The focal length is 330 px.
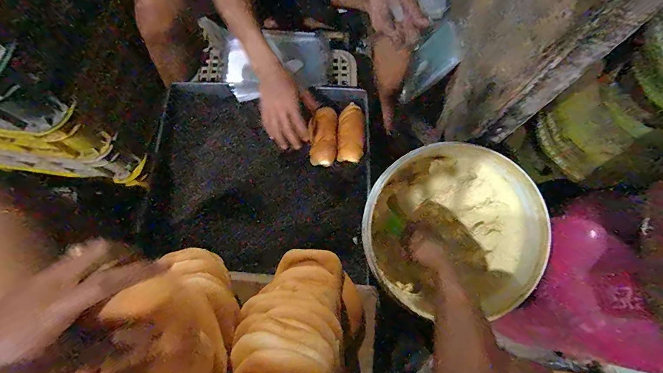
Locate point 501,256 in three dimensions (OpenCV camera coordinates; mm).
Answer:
(310, 127, 608)

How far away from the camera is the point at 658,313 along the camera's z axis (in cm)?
44.5

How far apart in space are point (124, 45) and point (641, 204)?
951 millimetres

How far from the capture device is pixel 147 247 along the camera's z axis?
62.1cm

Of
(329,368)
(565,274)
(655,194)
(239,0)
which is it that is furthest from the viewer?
(239,0)

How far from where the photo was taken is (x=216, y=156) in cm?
66.5

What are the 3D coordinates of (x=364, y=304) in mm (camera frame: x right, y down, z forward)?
(60, 214, 605)

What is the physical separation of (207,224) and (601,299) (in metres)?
0.683

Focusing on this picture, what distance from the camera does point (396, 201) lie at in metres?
0.693

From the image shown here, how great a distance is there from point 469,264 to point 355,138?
1.104 feet

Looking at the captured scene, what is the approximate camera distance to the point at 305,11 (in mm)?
797

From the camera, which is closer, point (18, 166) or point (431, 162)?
point (431, 162)

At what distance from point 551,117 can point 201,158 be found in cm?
67.7

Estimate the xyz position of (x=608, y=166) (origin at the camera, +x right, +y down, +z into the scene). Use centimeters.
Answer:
(46.5, -3.4, 56.0)

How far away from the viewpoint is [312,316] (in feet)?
1.580

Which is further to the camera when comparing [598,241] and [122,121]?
[122,121]

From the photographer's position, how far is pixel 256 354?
1.423 ft

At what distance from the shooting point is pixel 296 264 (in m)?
0.563

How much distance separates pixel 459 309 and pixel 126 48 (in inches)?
32.17

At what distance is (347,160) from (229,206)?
10.10 inches

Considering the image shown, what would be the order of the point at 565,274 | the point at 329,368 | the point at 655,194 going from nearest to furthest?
the point at 329,368 < the point at 655,194 < the point at 565,274

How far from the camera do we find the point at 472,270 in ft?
2.065
